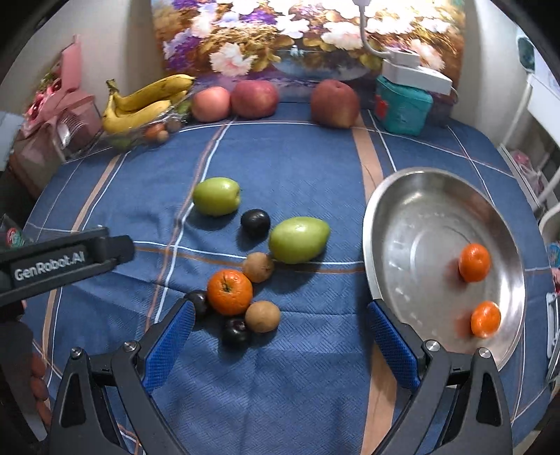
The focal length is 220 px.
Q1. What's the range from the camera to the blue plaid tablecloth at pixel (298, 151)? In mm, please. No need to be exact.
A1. 254 millimetres

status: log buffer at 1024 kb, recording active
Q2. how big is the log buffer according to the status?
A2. 1024 kb

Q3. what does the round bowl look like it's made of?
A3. it looks like it's made of shiny metal.

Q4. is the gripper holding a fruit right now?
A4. no, there's nothing between its jaws.

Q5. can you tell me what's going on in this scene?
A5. a gripper is reaching over a table covered with a blue striped cloth, where green, orange, brown and dark fruits are scattered about. a round metal bowl on the right holds two orange fruits. bananas and some reddish fruits sit at the back, in front of a floral backdrop.

